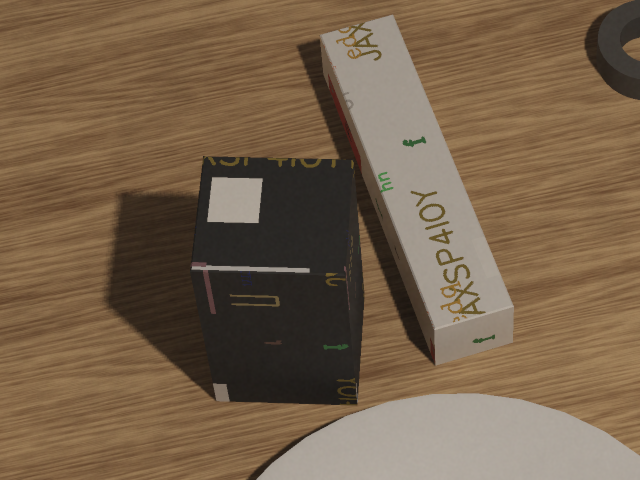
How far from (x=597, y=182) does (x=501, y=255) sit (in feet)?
0.228

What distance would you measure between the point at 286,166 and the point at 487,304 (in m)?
0.134

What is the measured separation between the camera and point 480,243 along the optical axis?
114.9 cm

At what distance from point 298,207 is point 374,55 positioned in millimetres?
184

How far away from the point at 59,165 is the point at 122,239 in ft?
0.204

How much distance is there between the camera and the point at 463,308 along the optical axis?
1.129 metres

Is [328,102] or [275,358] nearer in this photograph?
[275,358]

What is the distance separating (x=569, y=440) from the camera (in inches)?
43.65

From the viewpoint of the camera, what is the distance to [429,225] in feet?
3.794

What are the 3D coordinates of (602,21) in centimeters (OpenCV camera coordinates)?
(15.9, -12.3, 126.8)

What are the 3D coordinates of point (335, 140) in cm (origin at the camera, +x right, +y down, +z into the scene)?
(0.9, -5.5, 123.5)

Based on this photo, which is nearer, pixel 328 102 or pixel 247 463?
pixel 247 463

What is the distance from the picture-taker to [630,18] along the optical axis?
1244 millimetres

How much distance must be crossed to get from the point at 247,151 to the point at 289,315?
0.185m

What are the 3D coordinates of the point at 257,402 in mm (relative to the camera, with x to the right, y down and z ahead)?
(-32, 83, 1150)

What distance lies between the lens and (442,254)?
3.762ft

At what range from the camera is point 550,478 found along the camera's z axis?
1.105 m

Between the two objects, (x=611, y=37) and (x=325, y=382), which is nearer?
(x=325, y=382)

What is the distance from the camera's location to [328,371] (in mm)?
1117

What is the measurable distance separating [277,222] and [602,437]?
19.7 cm

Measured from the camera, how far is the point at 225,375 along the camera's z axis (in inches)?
44.38
